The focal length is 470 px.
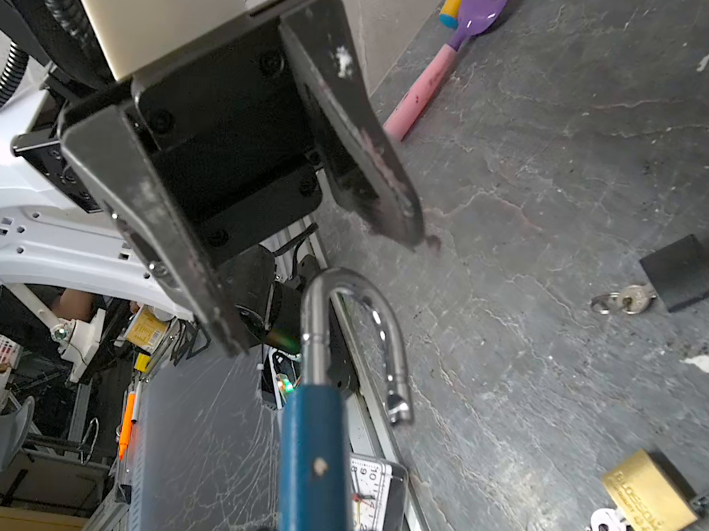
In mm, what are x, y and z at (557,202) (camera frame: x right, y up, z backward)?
(144, 42, -355)

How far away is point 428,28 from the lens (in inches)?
22.88

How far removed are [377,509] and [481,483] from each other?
79mm

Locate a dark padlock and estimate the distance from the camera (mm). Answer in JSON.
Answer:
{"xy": [686, 275], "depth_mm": 266}

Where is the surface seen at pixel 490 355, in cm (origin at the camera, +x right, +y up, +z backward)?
(9.4, -6.1, -34.5)

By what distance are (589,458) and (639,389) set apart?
0.148 ft

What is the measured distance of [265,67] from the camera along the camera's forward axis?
0.516 ft

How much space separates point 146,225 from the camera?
4.58 inches

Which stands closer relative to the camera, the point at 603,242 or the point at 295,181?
the point at 295,181

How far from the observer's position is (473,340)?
36.2 cm

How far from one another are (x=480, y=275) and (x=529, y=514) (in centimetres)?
16.3

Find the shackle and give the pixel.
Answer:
(342, 278)

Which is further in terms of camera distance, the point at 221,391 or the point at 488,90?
the point at 221,391

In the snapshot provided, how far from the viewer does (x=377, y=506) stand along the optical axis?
34.0 cm

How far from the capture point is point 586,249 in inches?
12.80

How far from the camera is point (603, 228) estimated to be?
32.2 centimetres

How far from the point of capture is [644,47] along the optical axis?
354mm

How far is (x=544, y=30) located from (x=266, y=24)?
366mm

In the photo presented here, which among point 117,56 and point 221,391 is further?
point 221,391
